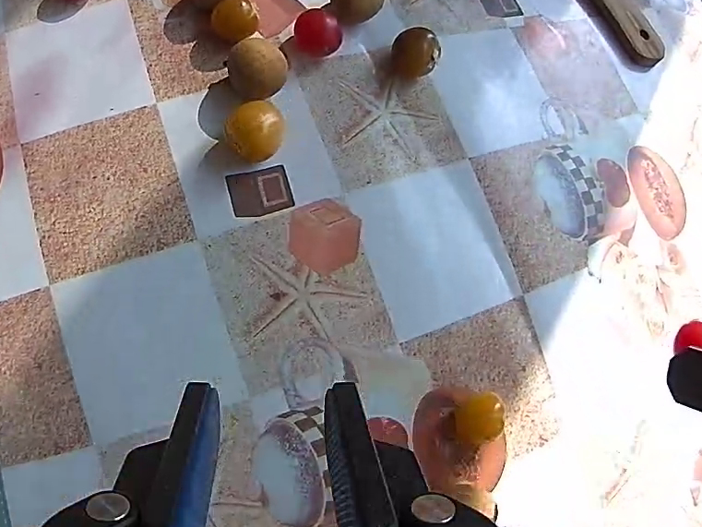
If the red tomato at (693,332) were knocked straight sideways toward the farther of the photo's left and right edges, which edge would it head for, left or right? Left
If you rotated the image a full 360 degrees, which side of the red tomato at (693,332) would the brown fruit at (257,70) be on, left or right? Left
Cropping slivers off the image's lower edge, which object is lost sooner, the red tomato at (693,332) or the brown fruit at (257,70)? The red tomato
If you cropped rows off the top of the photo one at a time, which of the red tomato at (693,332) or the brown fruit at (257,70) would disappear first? The brown fruit
